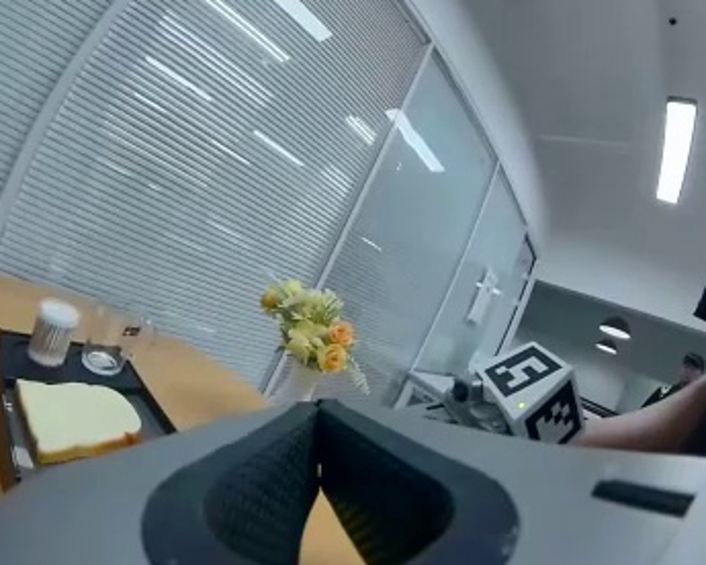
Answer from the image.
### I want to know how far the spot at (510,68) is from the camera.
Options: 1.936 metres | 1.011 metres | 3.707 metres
1.936 metres

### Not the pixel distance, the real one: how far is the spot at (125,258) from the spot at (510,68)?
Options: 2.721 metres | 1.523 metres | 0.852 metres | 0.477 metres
2.721 metres

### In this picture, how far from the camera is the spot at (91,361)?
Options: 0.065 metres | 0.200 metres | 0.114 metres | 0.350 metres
0.350 metres

